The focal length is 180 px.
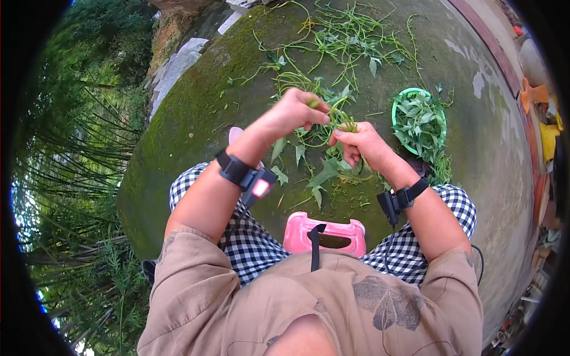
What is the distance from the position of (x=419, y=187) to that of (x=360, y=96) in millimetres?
576

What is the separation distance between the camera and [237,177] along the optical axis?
280mm

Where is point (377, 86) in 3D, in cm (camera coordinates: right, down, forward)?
(38.7, -42.2, 68.2)

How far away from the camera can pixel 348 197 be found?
2.509 ft

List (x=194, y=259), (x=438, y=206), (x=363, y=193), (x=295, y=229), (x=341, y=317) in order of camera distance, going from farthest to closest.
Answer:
1. (x=363, y=193)
2. (x=295, y=229)
3. (x=438, y=206)
4. (x=194, y=259)
5. (x=341, y=317)

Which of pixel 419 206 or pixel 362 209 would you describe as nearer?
pixel 419 206

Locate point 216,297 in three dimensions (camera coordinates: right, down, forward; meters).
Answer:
(-0.092, 0.144, 0.176)

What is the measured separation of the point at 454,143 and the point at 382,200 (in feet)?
2.504

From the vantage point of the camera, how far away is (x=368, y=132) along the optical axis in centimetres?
30.6

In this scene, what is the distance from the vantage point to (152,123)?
905 millimetres

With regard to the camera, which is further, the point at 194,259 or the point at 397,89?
the point at 397,89

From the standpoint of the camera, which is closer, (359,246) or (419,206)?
(419,206)

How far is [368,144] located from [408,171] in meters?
0.089

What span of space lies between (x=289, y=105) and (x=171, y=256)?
11.42 inches

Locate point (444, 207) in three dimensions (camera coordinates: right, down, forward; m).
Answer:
(0.265, 0.049, 0.232)

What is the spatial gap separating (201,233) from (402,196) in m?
0.349

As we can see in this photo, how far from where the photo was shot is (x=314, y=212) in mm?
799

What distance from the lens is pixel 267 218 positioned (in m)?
0.845

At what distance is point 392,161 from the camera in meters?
0.292

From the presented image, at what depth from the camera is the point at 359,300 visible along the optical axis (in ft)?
0.670

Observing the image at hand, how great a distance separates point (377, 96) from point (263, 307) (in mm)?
837

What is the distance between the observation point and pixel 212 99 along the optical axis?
803mm

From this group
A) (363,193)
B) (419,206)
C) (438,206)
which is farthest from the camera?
(363,193)
